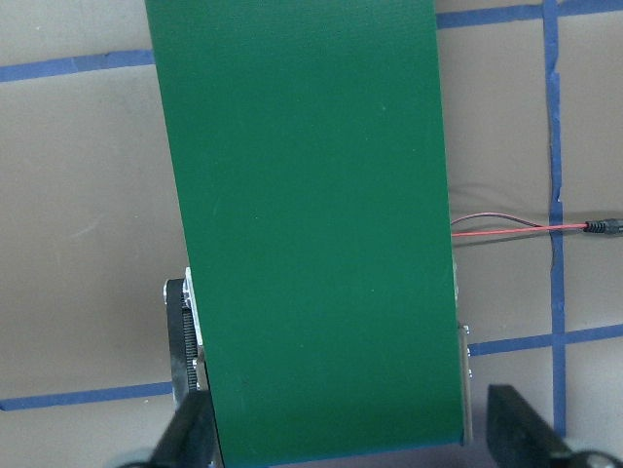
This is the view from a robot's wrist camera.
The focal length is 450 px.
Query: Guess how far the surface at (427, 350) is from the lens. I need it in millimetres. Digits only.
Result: 269
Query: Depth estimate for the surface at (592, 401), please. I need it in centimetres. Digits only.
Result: 35.6
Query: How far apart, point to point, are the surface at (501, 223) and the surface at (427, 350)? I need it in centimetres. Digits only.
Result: 12.0
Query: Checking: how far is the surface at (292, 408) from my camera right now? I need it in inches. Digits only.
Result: 10.8
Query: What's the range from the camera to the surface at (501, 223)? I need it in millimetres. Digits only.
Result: 330
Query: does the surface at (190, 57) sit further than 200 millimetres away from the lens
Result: yes
